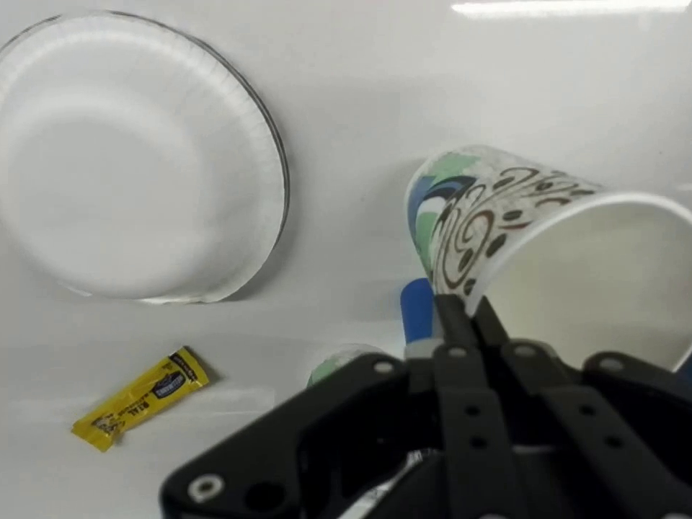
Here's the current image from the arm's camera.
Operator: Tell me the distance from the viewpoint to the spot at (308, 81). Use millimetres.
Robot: Its depth is about 260 millimetres.
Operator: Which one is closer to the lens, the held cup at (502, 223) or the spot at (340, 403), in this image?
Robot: Closer: the spot at (340, 403)
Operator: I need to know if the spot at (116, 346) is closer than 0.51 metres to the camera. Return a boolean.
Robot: true
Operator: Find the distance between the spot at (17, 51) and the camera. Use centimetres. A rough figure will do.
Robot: The depth is 25 centimetres.
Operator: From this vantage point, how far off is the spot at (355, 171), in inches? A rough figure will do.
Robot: It's about 11 inches away.
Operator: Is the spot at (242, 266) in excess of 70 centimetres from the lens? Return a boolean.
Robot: false
